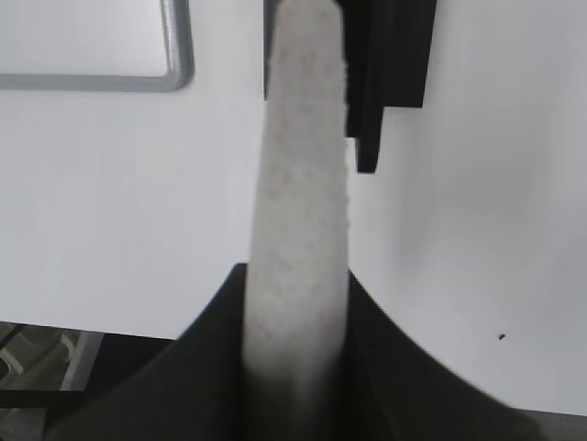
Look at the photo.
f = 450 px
**Please tell me the depth of point (456, 121) as seen from the camera. Roughly is fine.**
Roughly 224 mm.

**Depth check: is point (457, 30) in front of point (161, 135) from the camera's point of view?**
Yes.

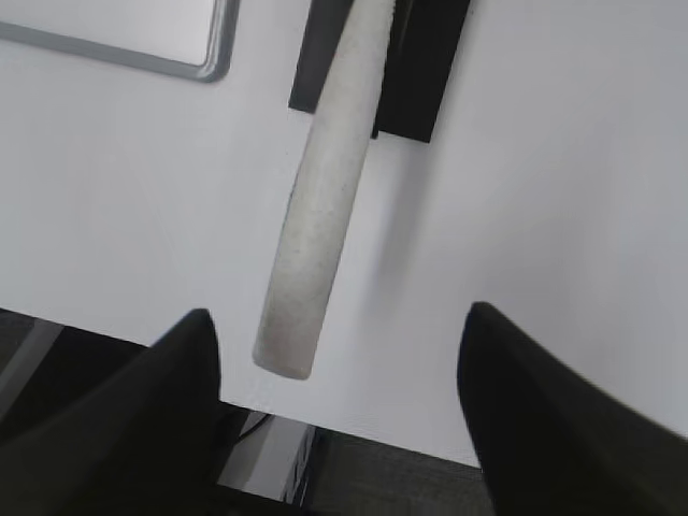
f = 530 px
**Please tell me the depth of point (192, 413) as seen from the camera. Roughly is fine.**
Roughly 102 mm.

**Depth check: is point (252, 89) in front of point (364, 98) from the camera's point of view?**
No.

